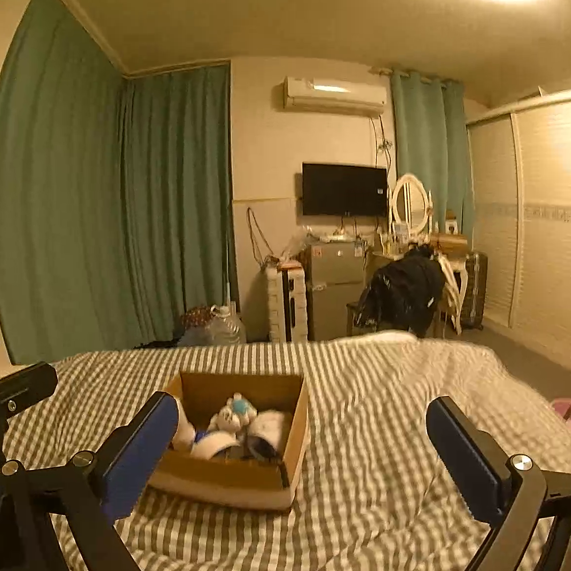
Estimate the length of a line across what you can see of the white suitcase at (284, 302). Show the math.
Physical size ≈ 26.6 cm
Edges: (268, 303), (306, 301)
Apparent size = √((306 − 268)² + (303 − 301)²) = 38 px
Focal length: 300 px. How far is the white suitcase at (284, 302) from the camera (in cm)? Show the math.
Depth = focal length × physical size ÷ apparent size = 300 × 26.6 ÷ 38 = 210.0 cm
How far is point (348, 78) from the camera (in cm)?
212.4
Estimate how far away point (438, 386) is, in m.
0.559
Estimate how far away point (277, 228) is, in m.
2.362
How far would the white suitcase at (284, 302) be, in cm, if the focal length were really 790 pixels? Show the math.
Depth = focal length × physical size ÷ apparent size = 790 × 26.6 ÷ 38 = 553.0 cm
